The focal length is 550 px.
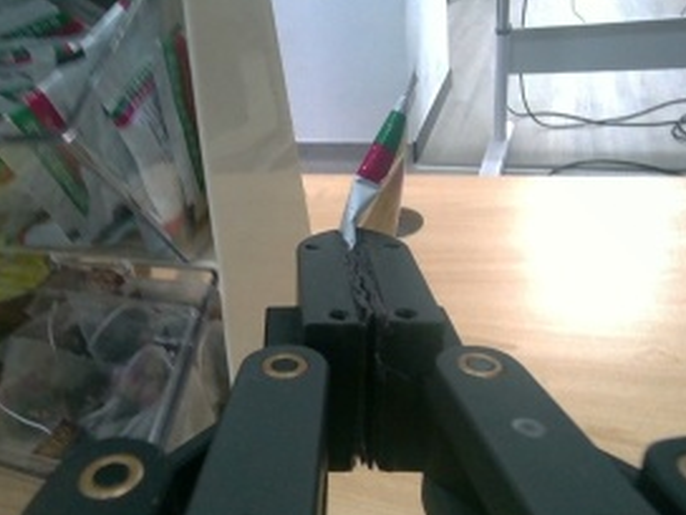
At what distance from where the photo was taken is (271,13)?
0.796 ft

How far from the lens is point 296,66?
1.844 m

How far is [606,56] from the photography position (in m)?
1.710

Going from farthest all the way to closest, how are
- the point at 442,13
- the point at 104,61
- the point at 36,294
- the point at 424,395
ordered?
the point at 442,13 > the point at 36,294 > the point at 104,61 > the point at 424,395

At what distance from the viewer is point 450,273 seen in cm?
40.2

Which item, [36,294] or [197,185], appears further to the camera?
[36,294]

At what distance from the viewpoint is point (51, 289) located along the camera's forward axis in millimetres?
282

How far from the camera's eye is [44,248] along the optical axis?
23.4cm

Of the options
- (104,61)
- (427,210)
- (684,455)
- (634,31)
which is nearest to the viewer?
(684,455)

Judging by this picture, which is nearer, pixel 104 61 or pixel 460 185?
pixel 104 61

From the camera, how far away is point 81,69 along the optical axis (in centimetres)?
17.0

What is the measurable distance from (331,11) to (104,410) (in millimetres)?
1706

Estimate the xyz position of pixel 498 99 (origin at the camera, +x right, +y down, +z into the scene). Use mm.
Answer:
(505, -518, 1824)

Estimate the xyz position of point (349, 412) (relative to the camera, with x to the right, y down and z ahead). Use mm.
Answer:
(1, 22, 79)

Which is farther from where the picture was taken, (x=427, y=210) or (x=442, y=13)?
(x=442, y=13)

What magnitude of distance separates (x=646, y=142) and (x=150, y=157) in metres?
2.014

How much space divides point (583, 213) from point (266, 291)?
0.973 ft

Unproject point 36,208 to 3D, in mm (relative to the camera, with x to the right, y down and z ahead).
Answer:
(-121, -19, 208)

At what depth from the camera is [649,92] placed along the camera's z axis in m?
2.163

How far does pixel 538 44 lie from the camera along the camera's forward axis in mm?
1739

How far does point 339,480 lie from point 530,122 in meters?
2.041

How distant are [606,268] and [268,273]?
0.818 ft

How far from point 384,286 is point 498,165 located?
1.788m
